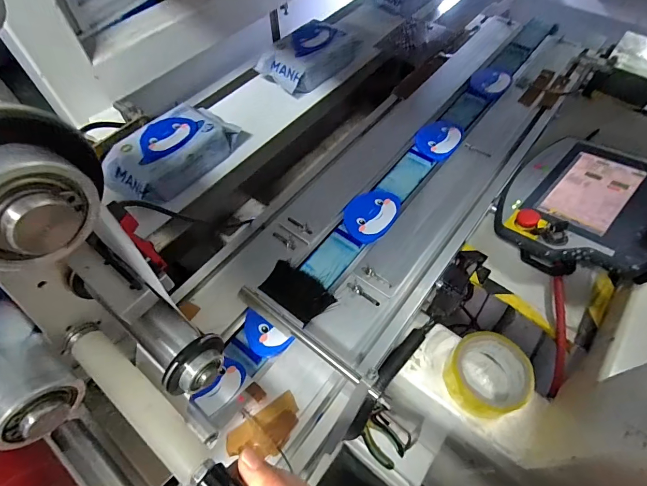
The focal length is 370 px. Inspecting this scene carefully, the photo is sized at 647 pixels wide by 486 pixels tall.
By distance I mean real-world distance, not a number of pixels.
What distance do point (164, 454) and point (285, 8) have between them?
126.9cm

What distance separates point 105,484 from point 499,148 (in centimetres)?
65.1

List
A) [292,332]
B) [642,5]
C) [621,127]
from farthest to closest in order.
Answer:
[642,5] → [621,127] → [292,332]

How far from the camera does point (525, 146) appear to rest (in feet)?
2.00

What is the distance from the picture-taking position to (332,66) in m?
0.79

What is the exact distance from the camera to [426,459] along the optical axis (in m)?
0.68

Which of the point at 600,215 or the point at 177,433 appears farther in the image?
the point at 600,215

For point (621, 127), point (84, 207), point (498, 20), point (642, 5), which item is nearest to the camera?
point (84, 207)

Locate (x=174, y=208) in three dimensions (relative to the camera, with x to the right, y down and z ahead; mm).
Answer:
(-238, -55, 590)

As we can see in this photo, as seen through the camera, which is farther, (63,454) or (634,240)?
(634,240)

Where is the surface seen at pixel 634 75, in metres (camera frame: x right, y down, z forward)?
(0.579, -0.312, 0.690)

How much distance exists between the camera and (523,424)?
46.8 centimetres

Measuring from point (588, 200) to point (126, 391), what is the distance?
0.59 meters

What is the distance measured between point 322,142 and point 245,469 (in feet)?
2.30

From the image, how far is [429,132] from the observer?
0.62m

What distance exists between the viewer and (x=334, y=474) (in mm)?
1038

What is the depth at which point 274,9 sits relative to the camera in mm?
1148

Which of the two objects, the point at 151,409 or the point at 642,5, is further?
the point at 642,5

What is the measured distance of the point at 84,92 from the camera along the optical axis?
0.77 meters

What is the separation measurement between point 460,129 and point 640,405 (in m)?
0.45

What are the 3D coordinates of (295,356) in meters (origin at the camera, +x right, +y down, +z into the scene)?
(-0.032, 0.129, 0.423)

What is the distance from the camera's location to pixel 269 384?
0.41m

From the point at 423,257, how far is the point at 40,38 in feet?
2.50
